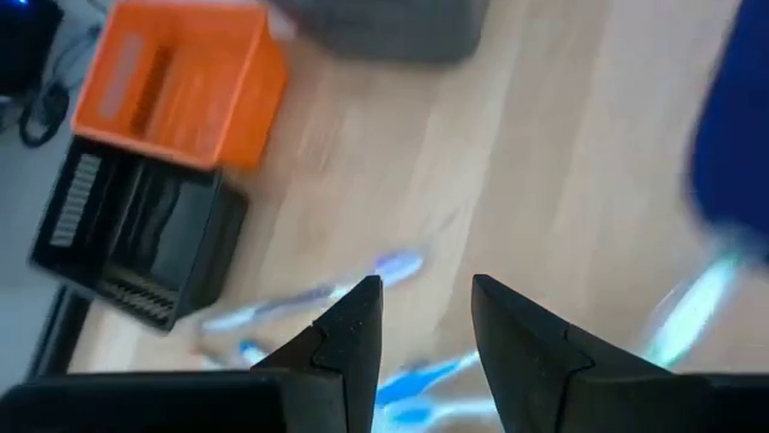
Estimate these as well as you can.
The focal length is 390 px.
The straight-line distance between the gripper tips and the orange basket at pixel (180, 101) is three hundred twenty-one millimetres.
